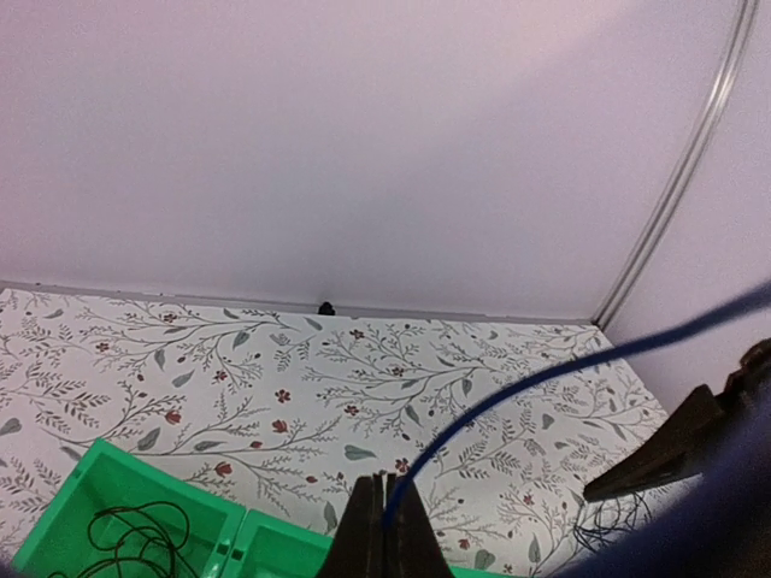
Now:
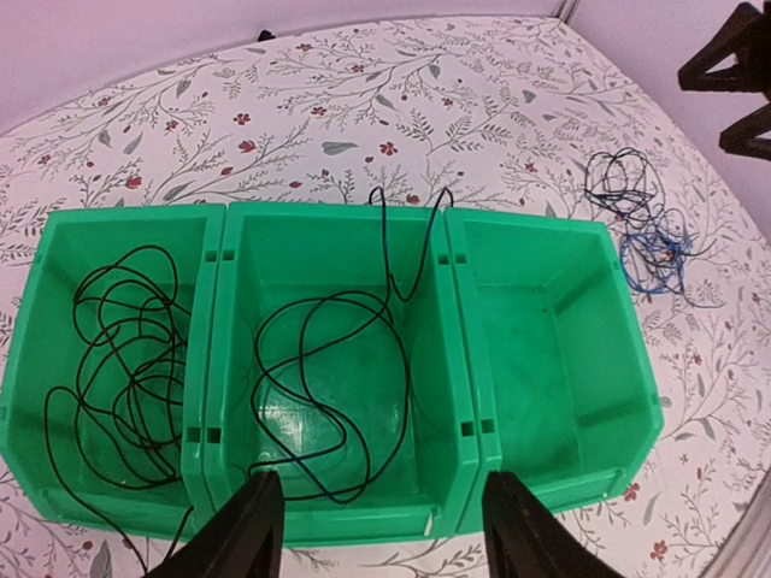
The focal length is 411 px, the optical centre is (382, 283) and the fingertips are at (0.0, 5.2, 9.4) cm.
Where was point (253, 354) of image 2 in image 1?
out of view
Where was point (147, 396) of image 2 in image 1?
out of view
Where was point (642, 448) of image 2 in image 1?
out of view
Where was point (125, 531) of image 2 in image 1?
out of view
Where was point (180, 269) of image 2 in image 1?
[193, 527]
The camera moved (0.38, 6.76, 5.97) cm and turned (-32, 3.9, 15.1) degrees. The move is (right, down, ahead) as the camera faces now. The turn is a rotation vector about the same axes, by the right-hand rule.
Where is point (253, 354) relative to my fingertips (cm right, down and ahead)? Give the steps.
Same point in image 1: out of view, so can't triangulate
Depth by eye ≈ 24.1 cm
Right of the camera ≈ -7.9 cm
Down from the camera ≈ 4.3 cm
Offset = (right, down, depth) - fingertips = (-7.9, 4.3, 24.1) - (0.0, 5.2, 9.4) = (-7.9, -0.9, 14.7) cm
If I closed now, would that point be between the fingertips? no
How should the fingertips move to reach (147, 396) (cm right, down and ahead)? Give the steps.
Same point in image 1: out of view, so can't triangulate
Depth by eye ≈ 22.9 cm
Right of the camera ≈ -15.1 cm
Down from the camera ≈ 7.3 cm
Offset = (right, down, depth) - fingertips = (-15.1, 7.3, 22.9) - (0.0, 5.2, 9.4) = (-15.1, 2.1, 13.5) cm
If I closed now, would that point be between the fingertips? no
